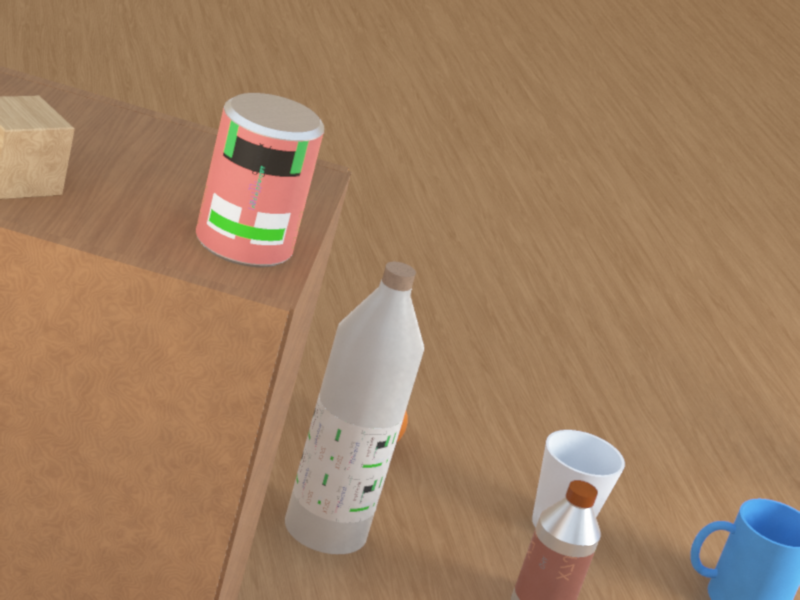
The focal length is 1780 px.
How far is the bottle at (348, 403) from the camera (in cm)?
175.9
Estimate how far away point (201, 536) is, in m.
1.352
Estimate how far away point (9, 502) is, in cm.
136.1
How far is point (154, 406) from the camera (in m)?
1.309
